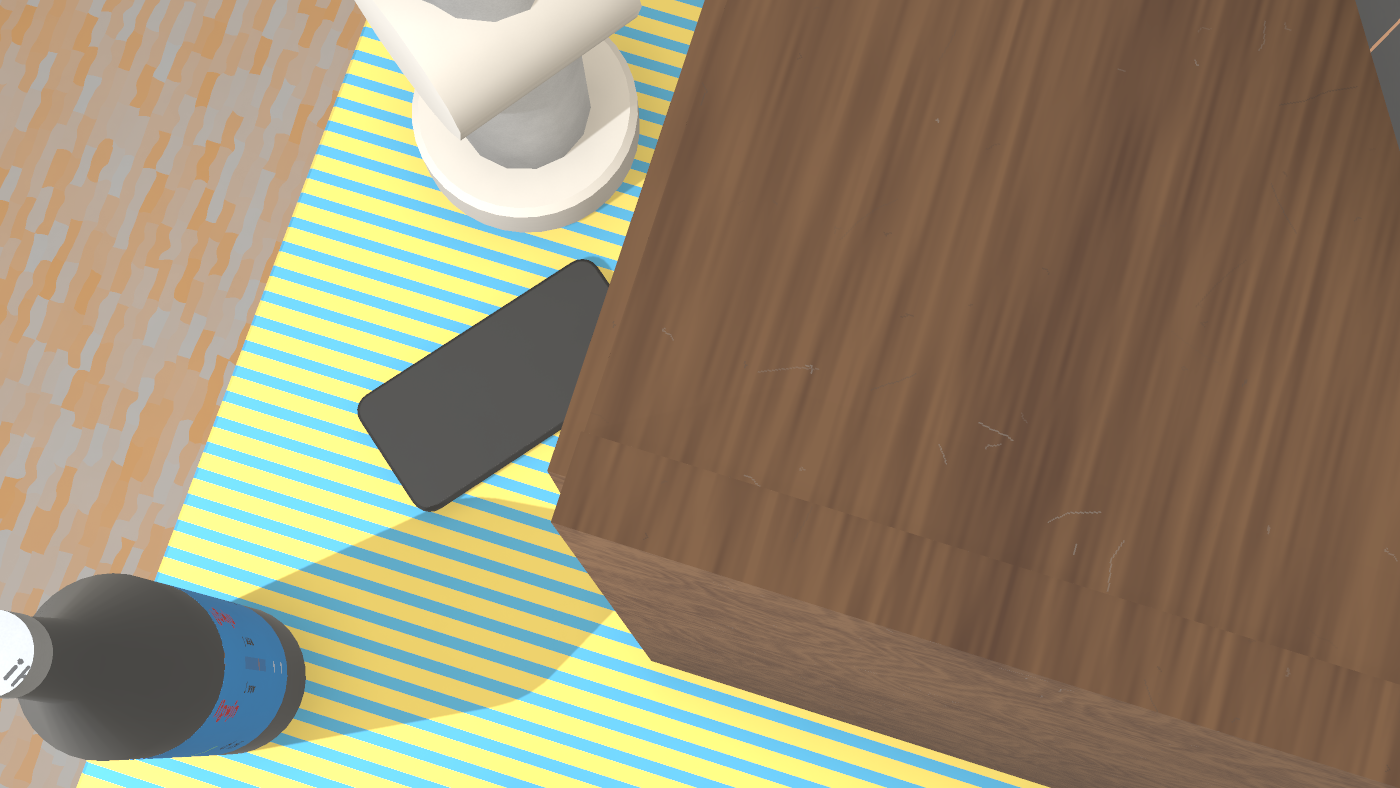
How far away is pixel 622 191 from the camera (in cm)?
91.8

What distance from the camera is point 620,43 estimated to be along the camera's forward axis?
0.935m

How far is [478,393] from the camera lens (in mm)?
887

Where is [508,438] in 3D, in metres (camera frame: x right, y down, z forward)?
(-0.101, 0.024, 0.882)

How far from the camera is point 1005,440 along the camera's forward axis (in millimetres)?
292

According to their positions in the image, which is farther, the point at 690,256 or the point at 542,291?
the point at 542,291

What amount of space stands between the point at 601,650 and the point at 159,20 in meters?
0.999

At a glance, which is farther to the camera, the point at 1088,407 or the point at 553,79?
the point at 553,79

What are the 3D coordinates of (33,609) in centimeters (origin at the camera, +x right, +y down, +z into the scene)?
(-59.5, 19.3, 149.1)

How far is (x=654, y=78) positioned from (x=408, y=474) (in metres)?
0.258

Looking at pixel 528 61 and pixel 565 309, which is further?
pixel 565 309

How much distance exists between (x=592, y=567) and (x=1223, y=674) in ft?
0.449

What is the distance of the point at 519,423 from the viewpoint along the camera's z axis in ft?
2.899

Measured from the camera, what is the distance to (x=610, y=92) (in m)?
0.892

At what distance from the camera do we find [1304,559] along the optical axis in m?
0.288

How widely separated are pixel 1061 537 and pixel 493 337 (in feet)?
2.070

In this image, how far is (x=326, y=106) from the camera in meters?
1.585

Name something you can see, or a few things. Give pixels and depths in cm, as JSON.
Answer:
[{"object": "bottle", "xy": [149, 671], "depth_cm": 65.6}]
